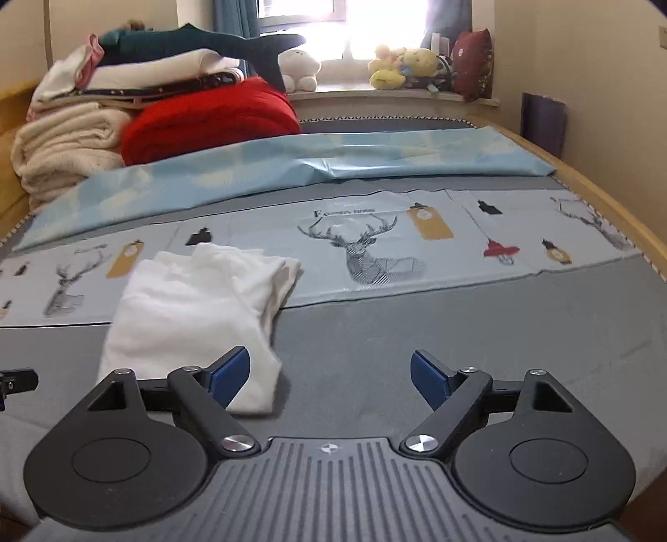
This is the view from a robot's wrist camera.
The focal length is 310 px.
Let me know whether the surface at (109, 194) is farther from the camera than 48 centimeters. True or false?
True.
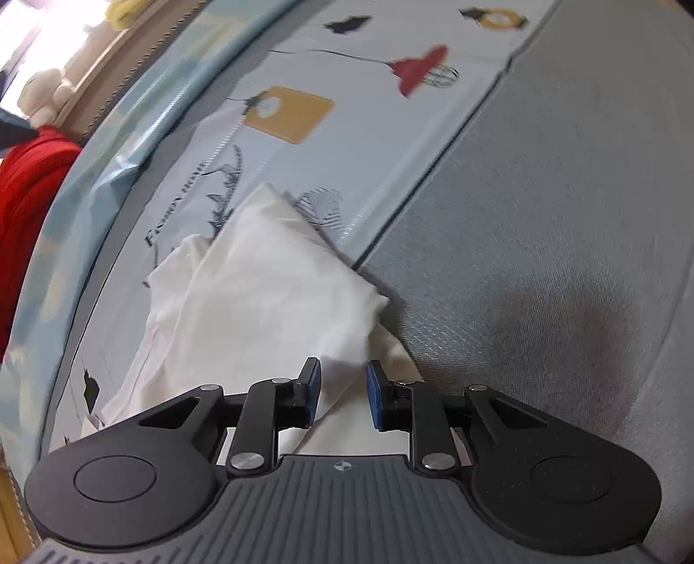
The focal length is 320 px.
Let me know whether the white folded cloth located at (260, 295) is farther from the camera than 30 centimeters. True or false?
False.
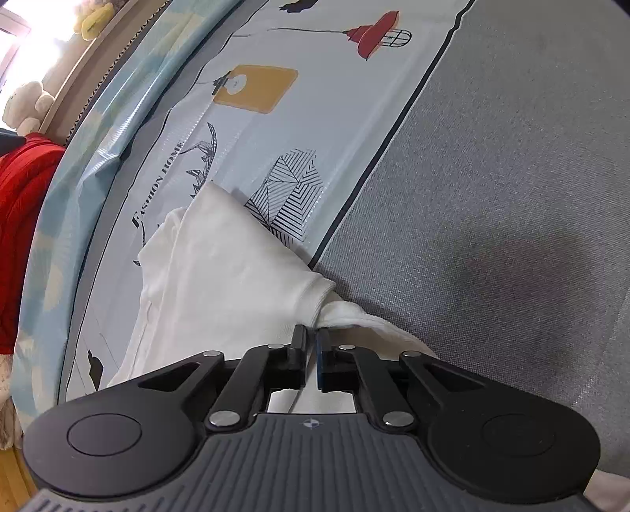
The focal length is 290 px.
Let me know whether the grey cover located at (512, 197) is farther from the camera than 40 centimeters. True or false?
False.
